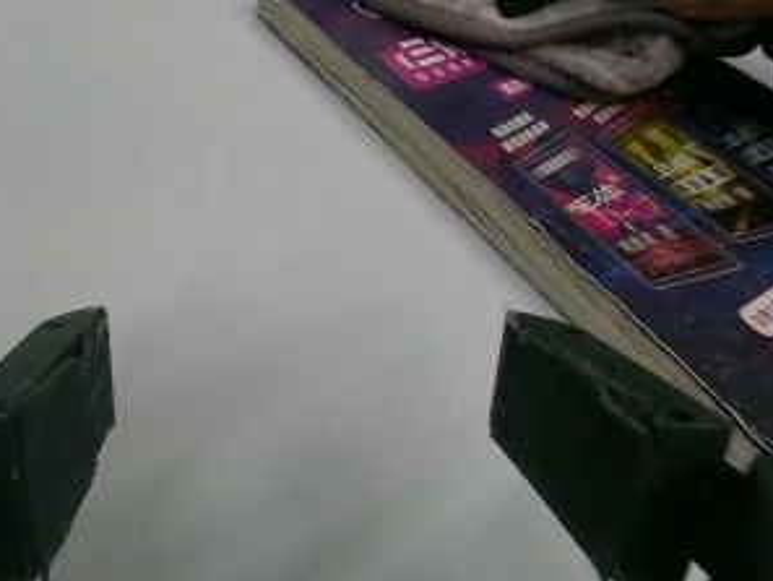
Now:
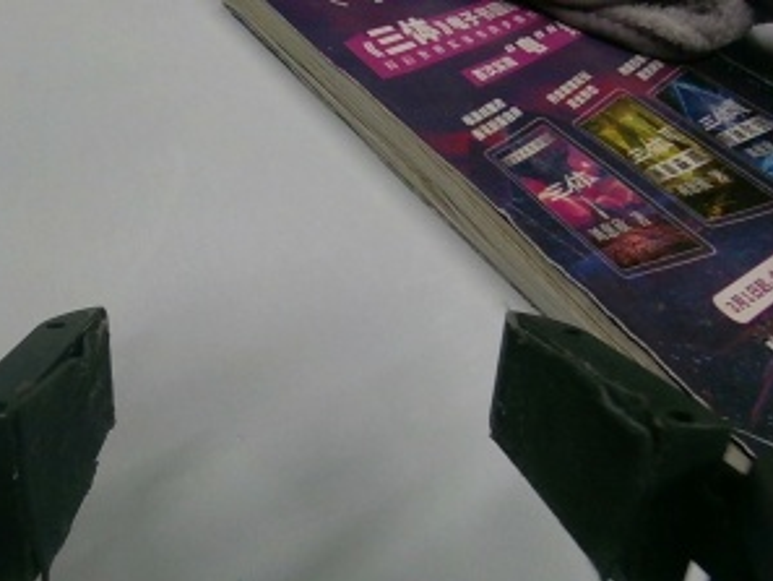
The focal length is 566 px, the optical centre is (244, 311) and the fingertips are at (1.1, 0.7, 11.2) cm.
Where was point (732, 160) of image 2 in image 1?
[755, 176]
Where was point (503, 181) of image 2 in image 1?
[533, 192]
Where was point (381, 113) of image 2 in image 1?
[414, 123]
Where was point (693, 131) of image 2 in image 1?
[717, 147]
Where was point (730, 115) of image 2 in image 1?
[752, 134]
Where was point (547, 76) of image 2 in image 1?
[572, 92]
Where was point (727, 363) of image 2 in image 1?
[755, 374]
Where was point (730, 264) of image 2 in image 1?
[755, 278]
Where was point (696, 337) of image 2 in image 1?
[724, 349]
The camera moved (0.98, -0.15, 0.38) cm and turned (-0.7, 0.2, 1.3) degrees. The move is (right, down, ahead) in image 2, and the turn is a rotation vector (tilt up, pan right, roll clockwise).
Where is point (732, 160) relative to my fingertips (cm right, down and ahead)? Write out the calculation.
Same point in image 1: (755, 176)
Lens distortion: small
Corrected for the turn = (755, 176) rotated by (0.7, -0.2, -1.3) degrees = (750, 158)
Disparity in x = 750 - 732 = 18 px
Pixels from centre = 750 - 244 = 506 px
Depth = (focal length * move right - pixels from centre * move ahead) / disparity = (566 * 0.98 - 506 * 0.38) / 18 = (554.68 - 192.28) / 18 = 362.4 / 18 = 20.1 cm
Right of the camera ≈ 17.5 cm
Down from the camera ≈ -5.5 cm
From the fingertips = (right, down, depth) - fingertips = (17.5, -5.5, 20.1) - (1.1, 0.7, 11.2) = (16.4, -6.2, 8.9) cm
Would the fingertips close on that exact spot? no
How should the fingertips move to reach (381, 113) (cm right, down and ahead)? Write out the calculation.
Same point in image 1: (414, 123)
Lens distortion: small
Corrected for the turn = (414, 123) rotated by (0.7, -0.2, -1.3) degrees = (408, 112)
Disparity in x = 408 - 381 = 27 px
Pixels from centre = 408 - 244 = 164 px
Depth = (focal length * move right - pixels from centre * move ahead) / disparity = (566 * 0.98 - 164 * 0.38) / 27 = (554.68 - 62.32) / 27 = 492.36 / 27 = 18.2 cm
Right of the camera = (x - centre x) * depth / focal length = (381 - 244) * 18.2 / 566 = 4.4 cm
Down from the camera = (y - centre y) * depth / focal length = (113 - 311) * 18.2 / 566 = -6.4 cm
From the fingertips = (right, down, depth) - fingertips = (4.4, -6.4, 18.2) - (1.1, 0.7, 11.2) = (3.3, -7.1, 7.0) cm
Would the fingertips close on that exact spot? no
